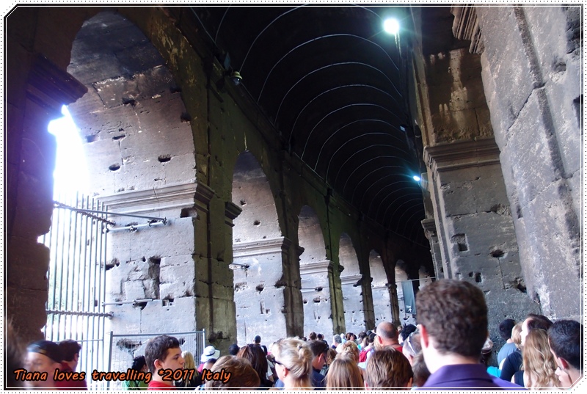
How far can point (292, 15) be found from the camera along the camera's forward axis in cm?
997

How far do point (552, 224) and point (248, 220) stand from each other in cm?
840

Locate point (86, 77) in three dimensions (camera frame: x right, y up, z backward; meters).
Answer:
(-3.09, 1.78, -7.22)

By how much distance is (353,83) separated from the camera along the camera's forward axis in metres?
13.4

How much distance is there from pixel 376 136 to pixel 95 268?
12277 mm

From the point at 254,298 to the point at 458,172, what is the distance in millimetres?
5708

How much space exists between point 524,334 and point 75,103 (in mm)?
7062

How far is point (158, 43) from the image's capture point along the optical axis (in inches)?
270

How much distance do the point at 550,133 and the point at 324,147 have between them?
13063mm

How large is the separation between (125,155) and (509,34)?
6.04m

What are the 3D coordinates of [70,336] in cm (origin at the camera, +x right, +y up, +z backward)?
(-282, -176, -612)

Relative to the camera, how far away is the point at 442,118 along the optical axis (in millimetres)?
6723

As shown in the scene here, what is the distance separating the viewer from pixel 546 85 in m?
2.76

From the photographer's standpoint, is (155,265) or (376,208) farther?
(376,208)

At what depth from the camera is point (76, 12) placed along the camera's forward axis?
16.9 ft

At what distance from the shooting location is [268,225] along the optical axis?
10.8 m

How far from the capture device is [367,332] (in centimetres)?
1221

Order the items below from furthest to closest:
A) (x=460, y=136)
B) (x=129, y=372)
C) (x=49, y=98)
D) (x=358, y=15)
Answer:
(x=358, y=15) → (x=460, y=136) → (x=49, y=98) → (x=129, y=372)

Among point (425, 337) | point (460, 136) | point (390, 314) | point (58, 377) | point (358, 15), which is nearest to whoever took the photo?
point (425, 337)

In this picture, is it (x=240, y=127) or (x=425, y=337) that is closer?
(x=425, y=337)

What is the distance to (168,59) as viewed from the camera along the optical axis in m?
7.06

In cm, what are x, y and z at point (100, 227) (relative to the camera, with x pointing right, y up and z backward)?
(-292, -47, -733)

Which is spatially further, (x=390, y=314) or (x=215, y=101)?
(x=390, y=314)
